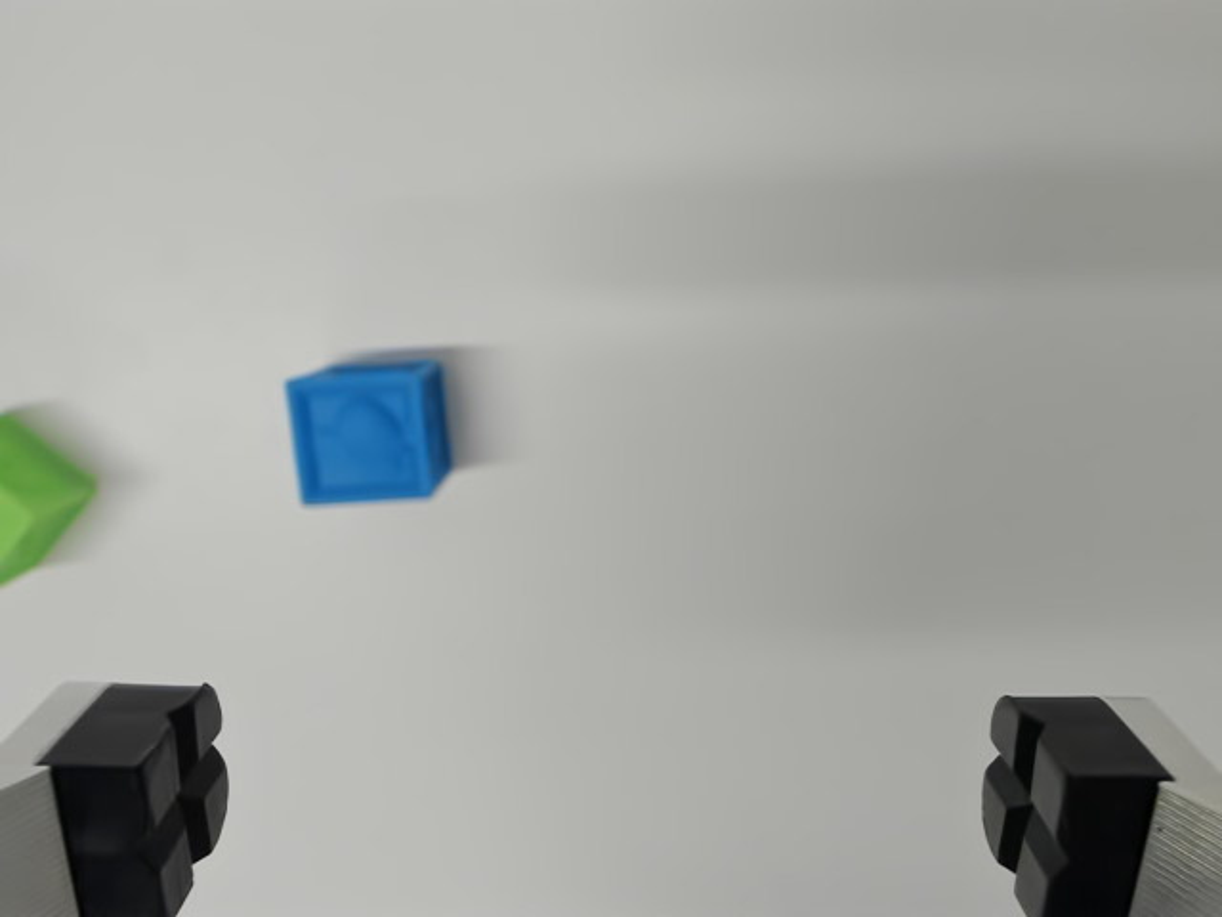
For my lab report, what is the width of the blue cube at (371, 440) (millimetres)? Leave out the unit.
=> 63
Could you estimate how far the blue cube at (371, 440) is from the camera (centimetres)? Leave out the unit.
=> 40.0
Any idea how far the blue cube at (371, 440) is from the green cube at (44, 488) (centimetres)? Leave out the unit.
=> 15.0
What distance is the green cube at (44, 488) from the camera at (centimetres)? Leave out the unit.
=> 42.3
